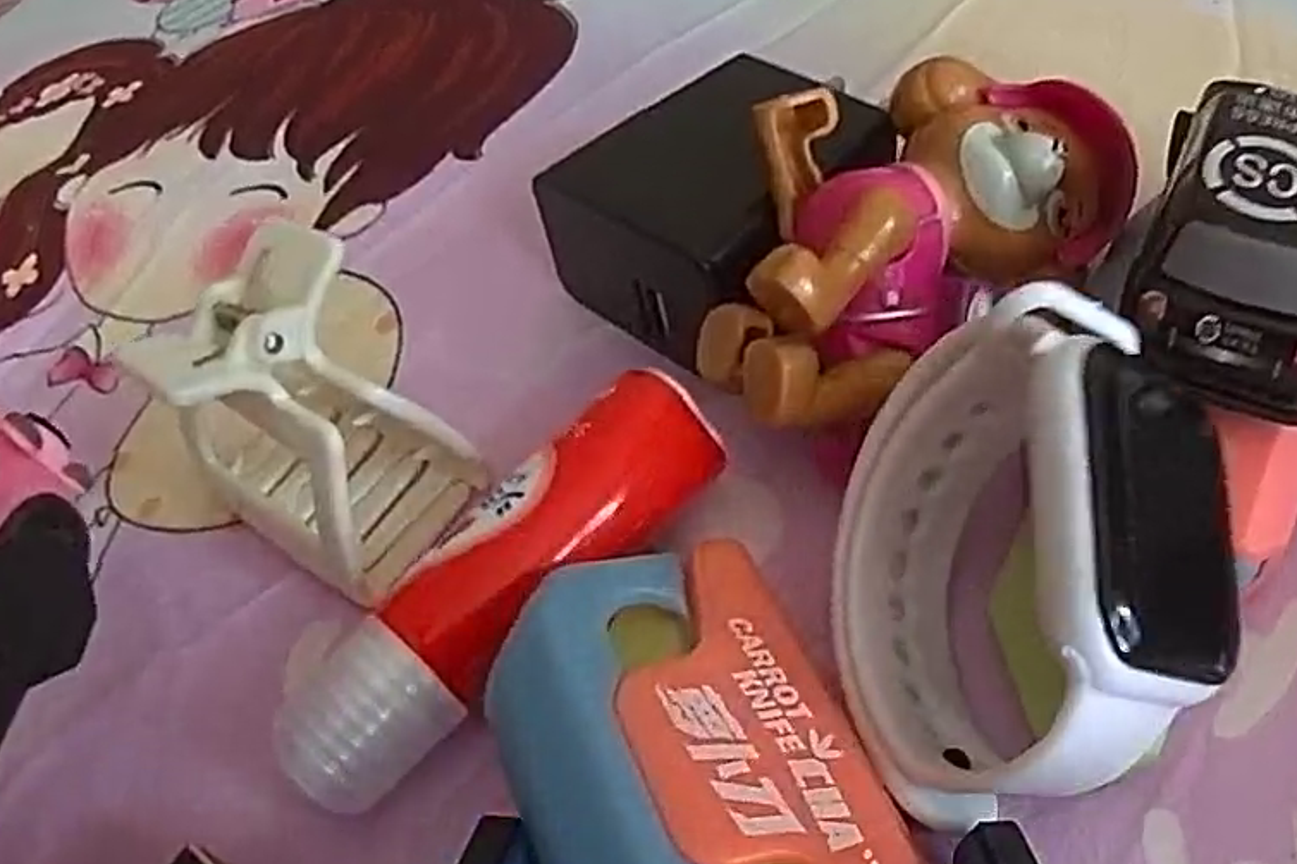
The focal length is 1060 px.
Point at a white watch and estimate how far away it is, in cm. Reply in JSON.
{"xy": [1046, 381], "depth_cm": 10.7}
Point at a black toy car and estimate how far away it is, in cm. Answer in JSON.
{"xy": [1237, 286], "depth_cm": 11.9}
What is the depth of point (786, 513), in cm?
15.6
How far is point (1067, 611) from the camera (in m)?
0.10
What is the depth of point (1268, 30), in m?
0.21
